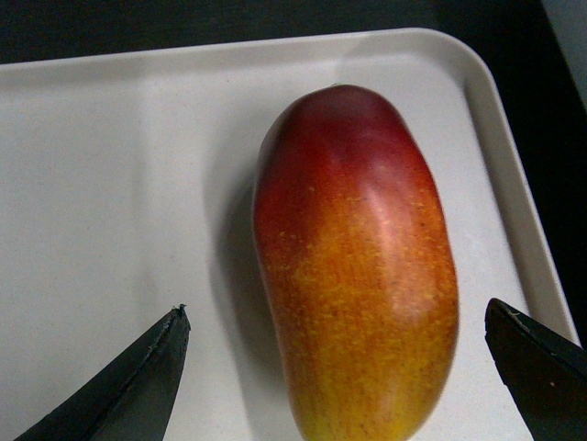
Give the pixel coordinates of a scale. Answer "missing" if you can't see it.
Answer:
missing
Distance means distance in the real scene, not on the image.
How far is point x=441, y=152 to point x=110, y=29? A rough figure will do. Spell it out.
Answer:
Sixteen centimetres.
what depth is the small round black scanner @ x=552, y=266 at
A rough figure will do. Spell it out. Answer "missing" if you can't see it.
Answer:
missing
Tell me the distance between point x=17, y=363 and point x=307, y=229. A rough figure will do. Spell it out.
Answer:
Thirteen centimetres.
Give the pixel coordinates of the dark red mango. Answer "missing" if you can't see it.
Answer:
x=358, y=266
